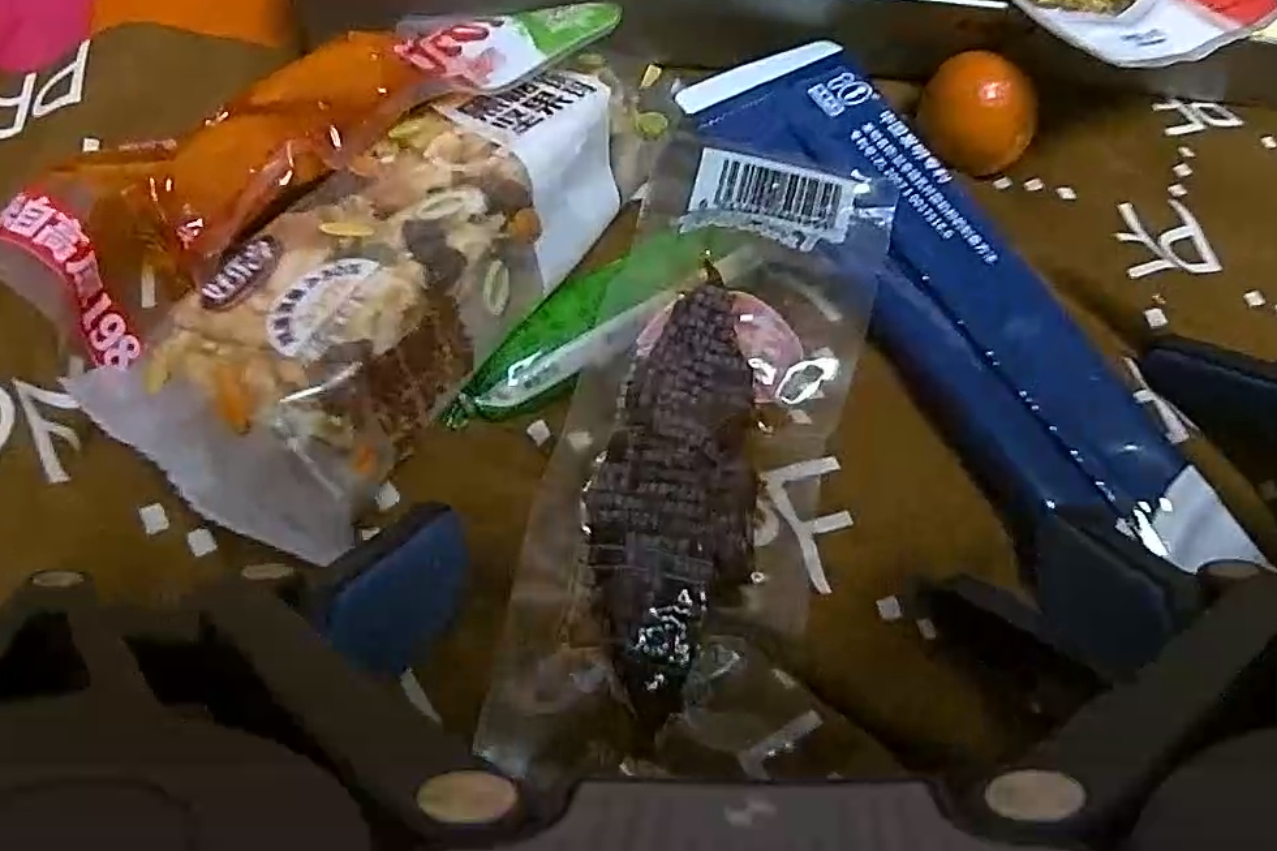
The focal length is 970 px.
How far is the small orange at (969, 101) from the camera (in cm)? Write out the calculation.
Real size ≈ 3.3 cm
Endpoints: (937, 69), (1024, 156)
Size in the image = √((1024 − 937)² + (156 − 69)²) = 123 px
Depth = focal length × real size / size in the image = 970 × 3.3 / 123 = 26.0 cm
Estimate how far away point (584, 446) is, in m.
0.16
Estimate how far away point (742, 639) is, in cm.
14.7
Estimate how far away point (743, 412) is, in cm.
16.9
